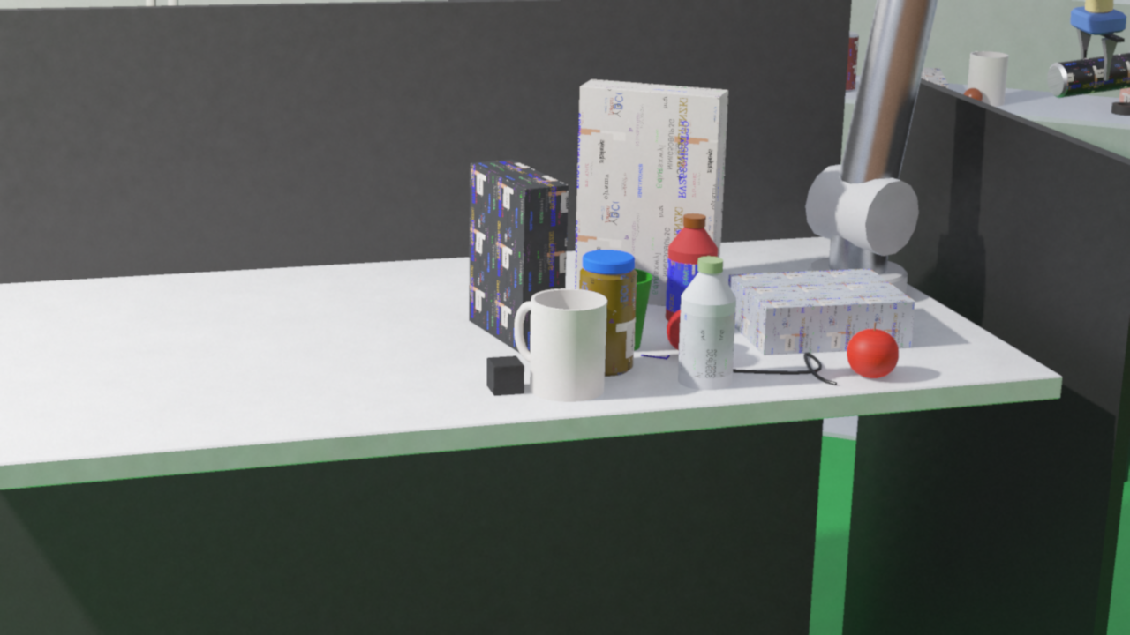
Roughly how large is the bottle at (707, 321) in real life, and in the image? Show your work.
Physical size ≈ 15.8 cm
Edge pixels: (704, 389), (710, 257)
Size in pixels = √((710 − 704)² + (389 − 257)²) = 132 px
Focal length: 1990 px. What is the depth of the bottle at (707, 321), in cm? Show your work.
Depth = focal length × physical size ÷ size in pixels = 1990 × 15.8 ÷ 132 = 238.2 cm
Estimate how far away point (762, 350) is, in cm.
249.5
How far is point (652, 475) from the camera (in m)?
3.09
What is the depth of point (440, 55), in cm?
279.9
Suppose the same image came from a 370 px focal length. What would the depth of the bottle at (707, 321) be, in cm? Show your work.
Depth = focal length × physical size ÷ size in pixels = 370 × 15.8 ÷ 132 = 44.3 cm
